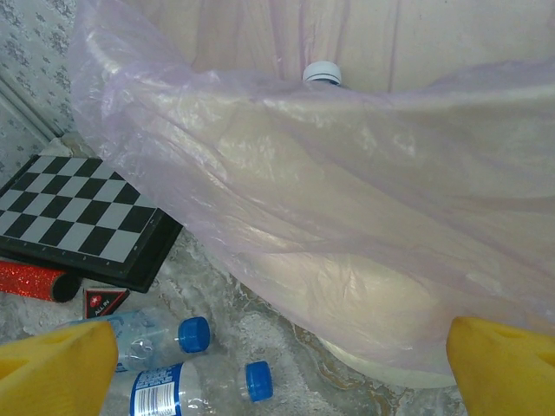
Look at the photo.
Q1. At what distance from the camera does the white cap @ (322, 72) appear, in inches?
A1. 10.4

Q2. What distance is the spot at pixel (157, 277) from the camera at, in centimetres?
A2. 41.9

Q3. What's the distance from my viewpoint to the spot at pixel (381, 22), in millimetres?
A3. 268

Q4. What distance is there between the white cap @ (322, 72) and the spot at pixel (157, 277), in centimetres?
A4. 30.8

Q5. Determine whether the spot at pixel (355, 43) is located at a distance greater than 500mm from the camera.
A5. no

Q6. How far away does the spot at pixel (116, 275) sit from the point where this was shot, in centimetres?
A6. 38.5

